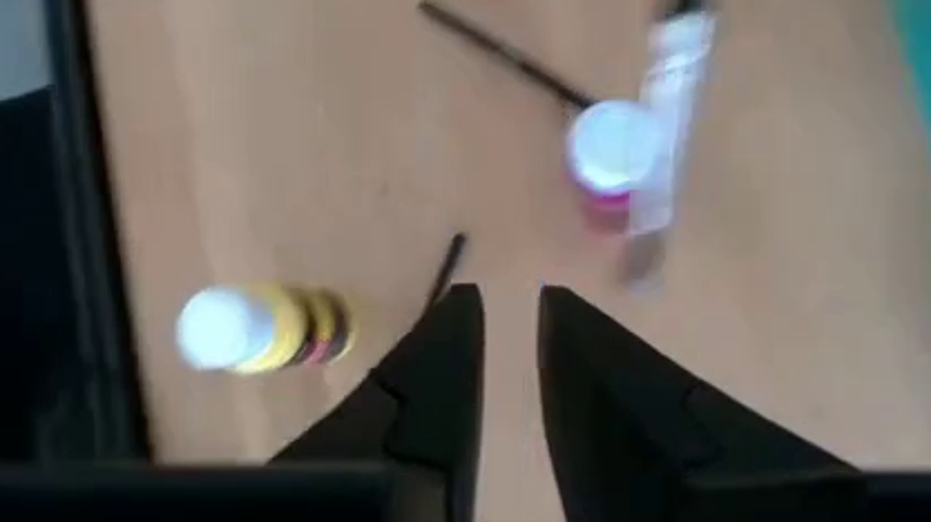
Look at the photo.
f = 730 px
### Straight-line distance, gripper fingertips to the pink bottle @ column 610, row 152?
0.126 m.

